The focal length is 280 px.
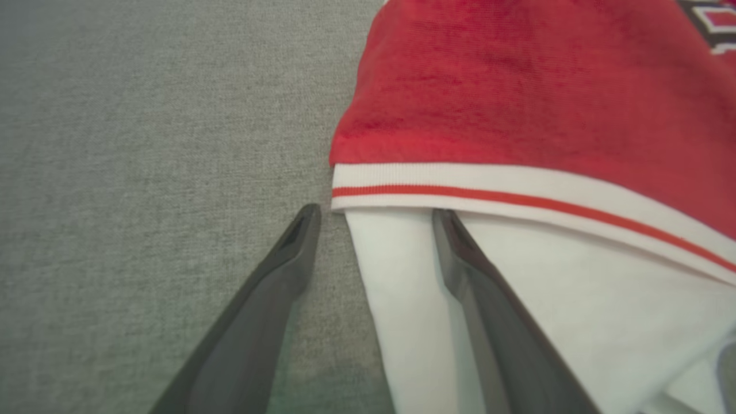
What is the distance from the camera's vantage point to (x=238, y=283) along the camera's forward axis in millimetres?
86

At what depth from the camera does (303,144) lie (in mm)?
113

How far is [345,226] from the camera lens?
0.098 metres

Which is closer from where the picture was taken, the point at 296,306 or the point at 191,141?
the point at 296,306

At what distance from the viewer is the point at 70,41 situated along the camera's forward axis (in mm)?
140

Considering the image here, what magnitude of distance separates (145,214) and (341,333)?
0.078 m

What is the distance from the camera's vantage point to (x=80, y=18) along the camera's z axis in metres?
0.153

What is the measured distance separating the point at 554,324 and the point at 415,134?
0.078 metres

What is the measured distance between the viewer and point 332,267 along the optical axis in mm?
91

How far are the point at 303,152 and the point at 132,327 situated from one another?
78mm

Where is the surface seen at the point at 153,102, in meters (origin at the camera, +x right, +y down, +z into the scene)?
(-0.093, -0.042, 0.118)

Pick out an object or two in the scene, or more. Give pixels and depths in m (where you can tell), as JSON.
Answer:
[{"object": "white cloth", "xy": [574, 321], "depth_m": 0.088}, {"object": "red-striped band", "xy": [516, 197]}]

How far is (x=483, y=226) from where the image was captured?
0.101 metres

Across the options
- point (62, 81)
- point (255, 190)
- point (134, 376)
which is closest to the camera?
point (134, 376)

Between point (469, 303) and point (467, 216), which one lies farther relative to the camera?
point (467, 216)

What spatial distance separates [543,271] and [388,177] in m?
0.062

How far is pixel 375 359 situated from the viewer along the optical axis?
0.262 ft

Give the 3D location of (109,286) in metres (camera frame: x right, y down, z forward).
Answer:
(-0.079, 0.027, 0.082)
